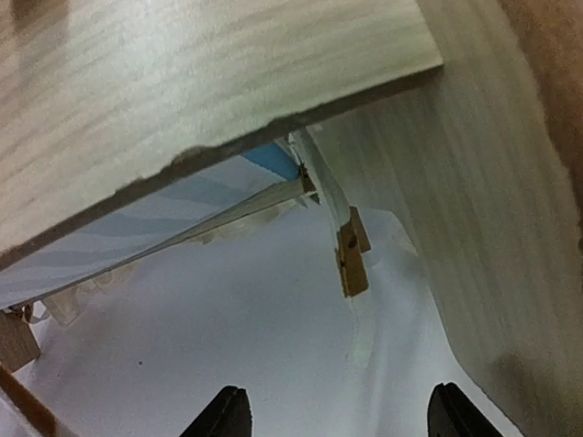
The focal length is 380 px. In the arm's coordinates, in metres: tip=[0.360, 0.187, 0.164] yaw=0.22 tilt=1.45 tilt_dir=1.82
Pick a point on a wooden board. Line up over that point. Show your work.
Wooden board: pixel (150, 64)
Where the gripper would land: (339, 405)
Error right in the image ≈ -0.003 m
Error up in the image ≈ 0.006 m
Image right, in the arm's axes = (cos(yaw), sin(yaw)) = (cos(0.22), sin(0.22)) = (0.976, 0.218)
Image up, in the arm's axes = (-sin(yaw), cos(yaw)) = (-0.218, 0.976)
Move = error right * image right + error up * image up = -0.003 * (0.976, 0.218) + 0.006 * (-0.218, 0.976) = (-0.004, 0.005) m
Goal = tip + move = (0.360, 0.187) + (-0.004, 0.005) = (0.356, 0.192) m
Length of the move = sqrt((-0.004)^2 + 0.005^2) = 0.006 m
Already lined up (within 0.02 m)? 0.006 < 0.02, so yes
